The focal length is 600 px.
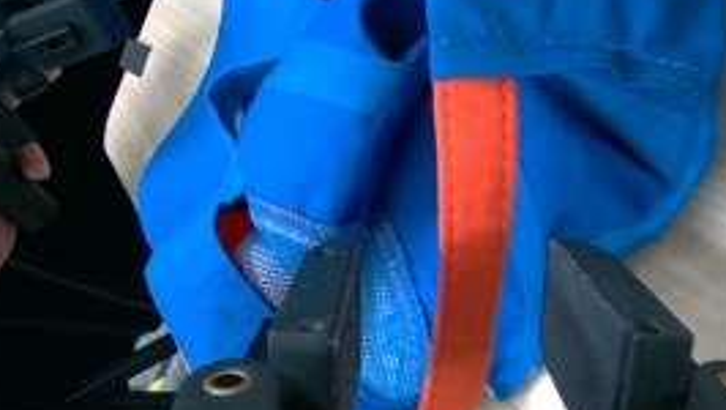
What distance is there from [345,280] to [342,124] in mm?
65

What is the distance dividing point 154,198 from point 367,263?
0.427 ft

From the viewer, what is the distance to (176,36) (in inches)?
14.15

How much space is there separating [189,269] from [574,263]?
0.417ft

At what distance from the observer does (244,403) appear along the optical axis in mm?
64

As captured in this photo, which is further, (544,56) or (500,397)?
(500,397)

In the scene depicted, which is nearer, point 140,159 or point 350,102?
point 350,102

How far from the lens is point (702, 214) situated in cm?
11.3

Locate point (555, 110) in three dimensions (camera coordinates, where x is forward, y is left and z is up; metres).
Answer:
(0.118, -0.039, 0.019)

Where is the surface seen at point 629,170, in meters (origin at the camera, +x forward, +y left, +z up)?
(0.115, -0.053, 0.007)

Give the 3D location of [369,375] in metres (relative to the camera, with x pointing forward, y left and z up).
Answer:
(0.151, -0.002, -0.044)

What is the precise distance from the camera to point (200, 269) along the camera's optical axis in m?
0.179

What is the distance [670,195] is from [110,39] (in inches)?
8.89

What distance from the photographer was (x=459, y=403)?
0.402ft

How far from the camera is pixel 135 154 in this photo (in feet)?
1.202

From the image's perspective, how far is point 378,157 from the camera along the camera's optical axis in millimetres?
143

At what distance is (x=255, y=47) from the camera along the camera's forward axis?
0.263 metres

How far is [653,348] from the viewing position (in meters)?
0.066

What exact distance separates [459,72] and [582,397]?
0.190 feet

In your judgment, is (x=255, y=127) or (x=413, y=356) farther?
(x=255, y=127)

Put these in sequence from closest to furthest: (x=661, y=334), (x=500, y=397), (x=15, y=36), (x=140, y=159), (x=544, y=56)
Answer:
(x=661, y=334), (x=544, y=56), (x=500, y=397), (x=15, y=36), (x=140, y=159)

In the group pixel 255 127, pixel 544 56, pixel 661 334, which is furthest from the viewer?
pixel 255 127
